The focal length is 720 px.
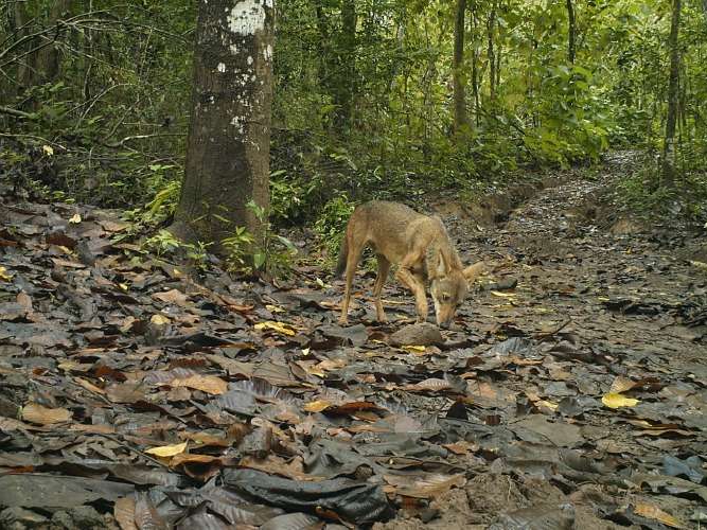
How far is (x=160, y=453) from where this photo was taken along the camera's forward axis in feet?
9.40

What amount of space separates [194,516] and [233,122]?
5.05 m

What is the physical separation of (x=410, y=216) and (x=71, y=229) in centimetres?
360

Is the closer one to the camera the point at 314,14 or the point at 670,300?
the point at 670,300

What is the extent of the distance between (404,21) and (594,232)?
534cm

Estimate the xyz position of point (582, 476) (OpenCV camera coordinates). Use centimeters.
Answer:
(109, 101, 343)

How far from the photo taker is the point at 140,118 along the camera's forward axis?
10059mm

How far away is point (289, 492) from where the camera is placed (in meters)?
2.66

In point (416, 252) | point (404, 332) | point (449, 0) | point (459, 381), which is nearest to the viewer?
point (459, 381)

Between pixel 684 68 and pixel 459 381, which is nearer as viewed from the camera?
pixel 459 381

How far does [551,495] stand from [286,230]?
854 centimetres

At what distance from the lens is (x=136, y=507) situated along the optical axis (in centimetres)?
242

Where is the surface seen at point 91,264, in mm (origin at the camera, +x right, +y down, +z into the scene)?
(-2199, -4, 6011)

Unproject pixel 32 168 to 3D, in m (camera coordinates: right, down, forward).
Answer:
(-3.83, -1.16, 8.53)

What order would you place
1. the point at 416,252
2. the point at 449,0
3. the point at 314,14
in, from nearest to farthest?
the point at 416,252 < the point at 314,14 < the point at 449,0

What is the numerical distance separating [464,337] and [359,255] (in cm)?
191

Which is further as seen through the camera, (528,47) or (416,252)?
(528,47)

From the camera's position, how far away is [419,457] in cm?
335

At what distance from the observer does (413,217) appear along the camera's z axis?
321 inches

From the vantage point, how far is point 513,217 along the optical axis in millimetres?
13801

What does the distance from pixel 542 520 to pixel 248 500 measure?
1138 mm

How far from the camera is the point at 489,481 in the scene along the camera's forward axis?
9.98 ft

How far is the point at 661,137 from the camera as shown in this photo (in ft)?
49.8
